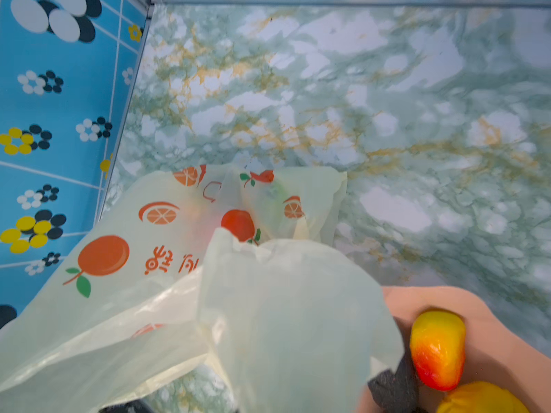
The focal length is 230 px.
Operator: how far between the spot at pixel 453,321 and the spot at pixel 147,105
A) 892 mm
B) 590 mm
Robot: B
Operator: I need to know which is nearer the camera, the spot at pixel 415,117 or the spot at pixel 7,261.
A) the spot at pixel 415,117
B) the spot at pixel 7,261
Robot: A
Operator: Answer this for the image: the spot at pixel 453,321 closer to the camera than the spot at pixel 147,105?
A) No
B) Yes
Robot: B
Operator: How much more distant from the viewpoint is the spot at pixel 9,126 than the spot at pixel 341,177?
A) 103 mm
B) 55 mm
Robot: A
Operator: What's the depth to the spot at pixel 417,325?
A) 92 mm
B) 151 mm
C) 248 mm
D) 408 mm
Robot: C
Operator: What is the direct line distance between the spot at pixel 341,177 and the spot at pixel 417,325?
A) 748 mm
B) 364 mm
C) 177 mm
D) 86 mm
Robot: C
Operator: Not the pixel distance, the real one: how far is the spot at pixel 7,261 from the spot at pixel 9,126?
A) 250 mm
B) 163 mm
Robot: A
